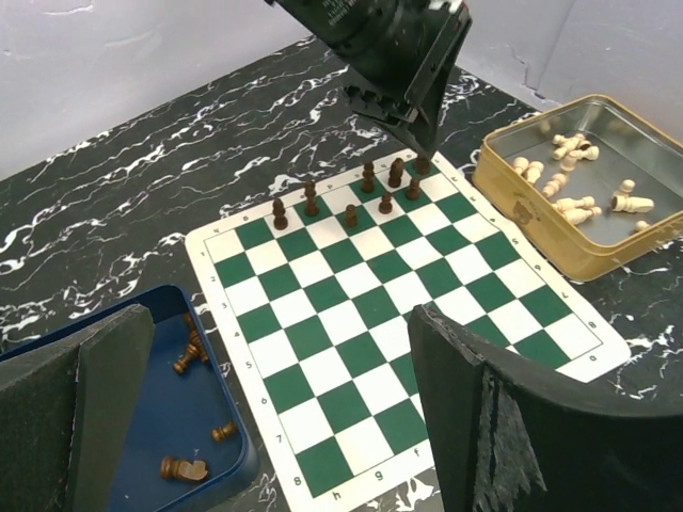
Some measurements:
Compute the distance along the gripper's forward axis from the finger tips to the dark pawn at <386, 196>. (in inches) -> about 11.9 inches
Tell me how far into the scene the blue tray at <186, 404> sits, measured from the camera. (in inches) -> about 16.4 inches
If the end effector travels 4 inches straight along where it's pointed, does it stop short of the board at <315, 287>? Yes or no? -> yes
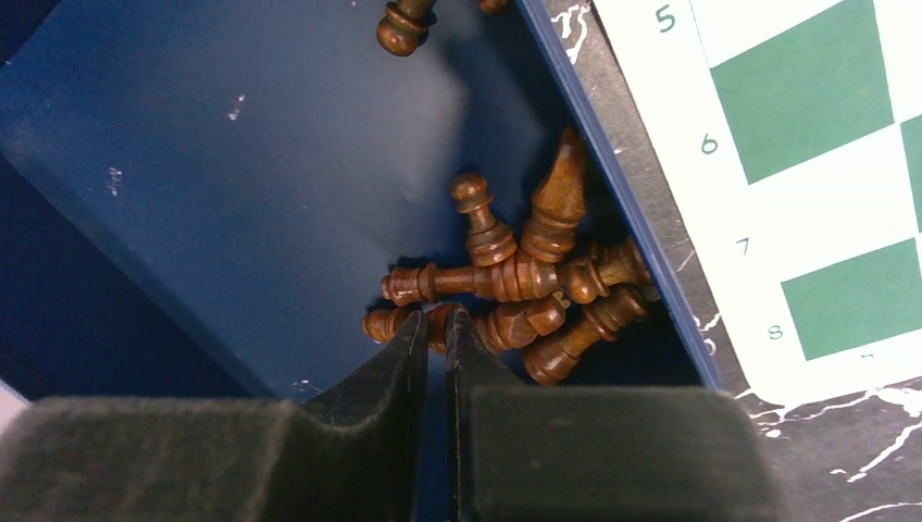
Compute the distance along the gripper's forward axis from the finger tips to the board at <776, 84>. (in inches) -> about 1.3 inches
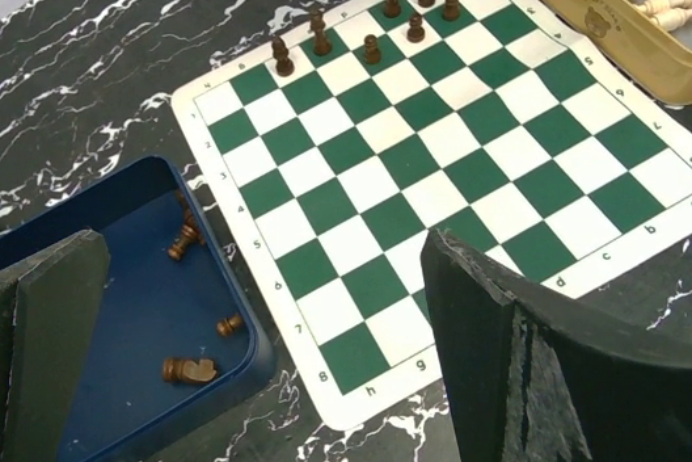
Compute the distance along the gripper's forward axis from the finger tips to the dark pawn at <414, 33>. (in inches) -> about 13.3 inches
